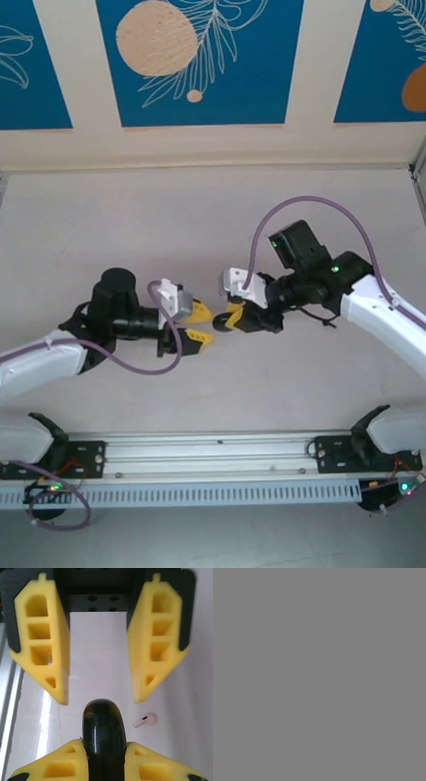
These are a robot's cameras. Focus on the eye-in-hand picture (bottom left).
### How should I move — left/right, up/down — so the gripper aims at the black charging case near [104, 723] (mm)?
2 millimetres to the left and 21 millimetres up.

